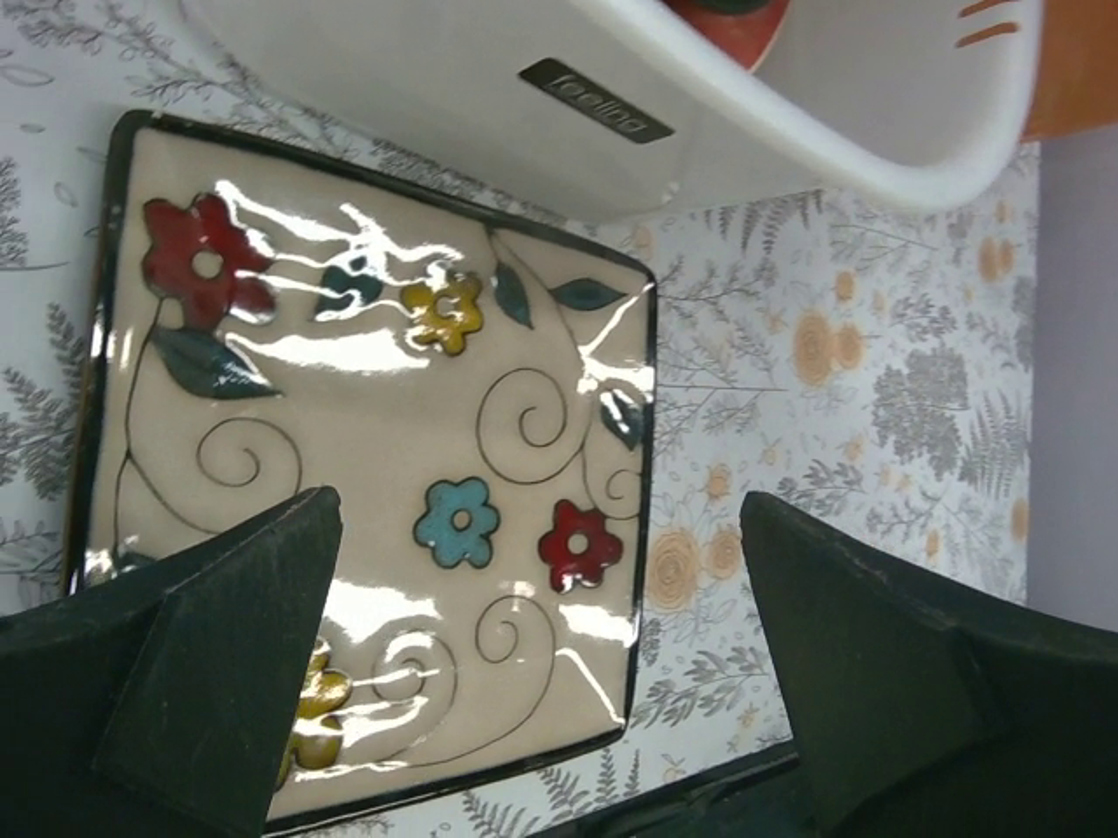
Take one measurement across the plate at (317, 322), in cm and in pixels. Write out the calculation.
Real size: about 21.0 cm
Edges: (78, 458), (646, 518)
Size in pixels = sqrt((646 - 78)^2 + (518 - 458)^2) = 571 px
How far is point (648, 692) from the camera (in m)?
0.334
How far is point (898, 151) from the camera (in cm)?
22.8
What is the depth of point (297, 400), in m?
0.222
